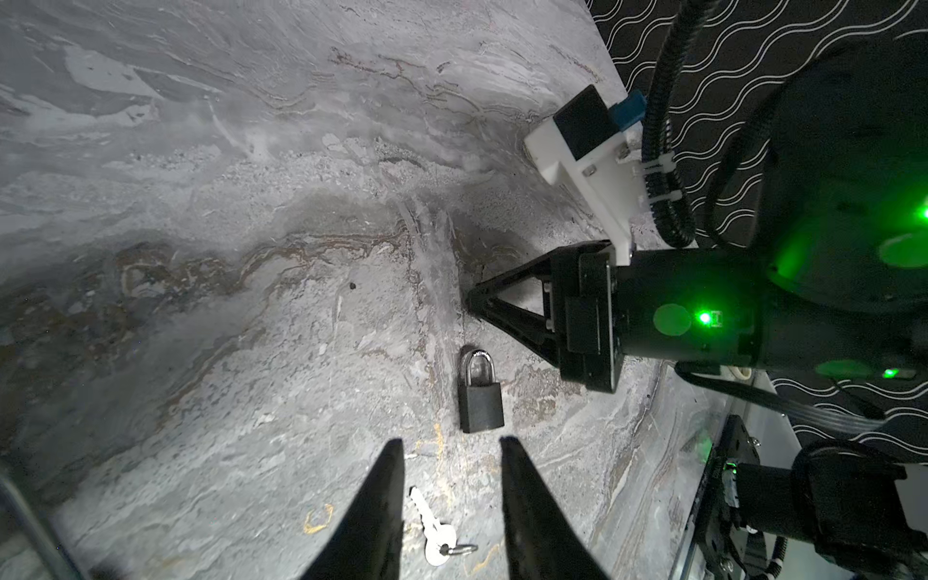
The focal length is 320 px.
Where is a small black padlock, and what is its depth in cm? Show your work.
Position in the image: (480, 397)
Edges: (457, 390), (501, 387)
Apparent size = √((501 - 457)² + (390 - 387)²) = 44 px
Real size ≈ 3.2 cm
Depth = focal length × real size / apparent size = 320 × 3.2 / 44 = 23.3 cm
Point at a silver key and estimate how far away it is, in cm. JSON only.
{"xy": [434, 532], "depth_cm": 19.4}
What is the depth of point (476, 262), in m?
0.268
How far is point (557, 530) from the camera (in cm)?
6.1
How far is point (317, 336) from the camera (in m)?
0.186
